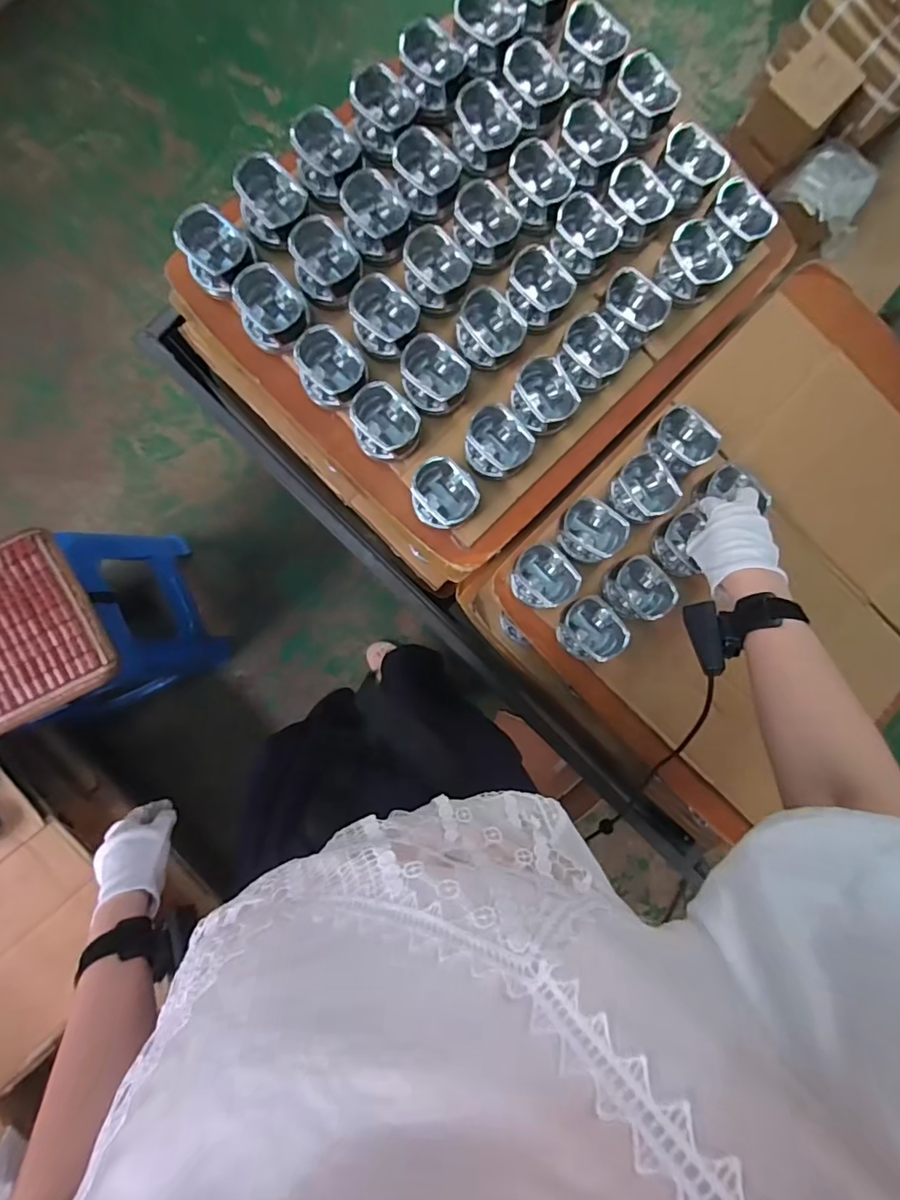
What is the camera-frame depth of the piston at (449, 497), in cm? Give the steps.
Edges: (444, 457), (444, 530)
Physical size across the view ≈ 8.3 cm
Apparent size = 530 - 457 = 73 px
Focal length ≈ 510 px
Distance = focal length * physical size / apparent size = 510 * 8.3 / 73 = 58.0 cm
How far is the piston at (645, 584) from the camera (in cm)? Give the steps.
Edges: (615, 566), (665, 617)
Physical size across the view ≈ 8.6 cm
Apparent size = sqrt((665 - 615)^2 + (617 - 566)^2) = 71 px
Distance = focal length * physical size / apparent size = 510 * 8.6 / 71 = 61.8 cm
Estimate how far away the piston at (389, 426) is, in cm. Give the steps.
Edges: (384, 382), (384, 462)
Physical size across the view ≈ 8.9 cm
Apparent size = 462 - 382 = 80 px
Distance = focal length * physical size / apparent size = 510 * 8.9 / 80 = 56.7 cm
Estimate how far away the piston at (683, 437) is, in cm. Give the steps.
Edges: (661, 418), (707, 463)
Physical size across the view ≈ 8.0 cm
Apparent size = sqrt((707 - 661)^2 + (463 - 418)^2) = 64 px
Distance = focal length * physical size / apparent size = 510 * 8.0 / 64 = 63.8 cm
